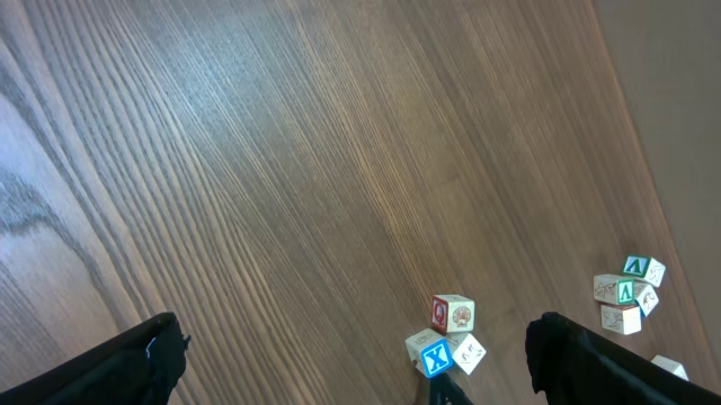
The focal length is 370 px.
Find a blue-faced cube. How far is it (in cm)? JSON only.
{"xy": [644, 268], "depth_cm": 45.3}
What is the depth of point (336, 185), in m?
0.342
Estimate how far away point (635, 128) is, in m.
0.487
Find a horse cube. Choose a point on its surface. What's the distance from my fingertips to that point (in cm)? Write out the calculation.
Where the fingertips would meet: at (357, 332), depth ≈ 9.5 cm
Horse cube: at (454, 308), depth ≈ 35.0 cm
Ahead = object depth - fingertip depth = 35.0 - 9.5 = 25.5 cm
Right of the fingertips ≈ 9.1 cm
Down from the fingertips ≈ 6.7 cm
Total distance = sqrt(ahead^2 + right^2 + down^2) = sqrt(25.5^2 + 9.1^2 + 6.7^2) = 27.9 cm
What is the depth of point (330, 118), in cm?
34.0
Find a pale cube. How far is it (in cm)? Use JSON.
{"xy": [620, 316], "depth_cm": 43.9}
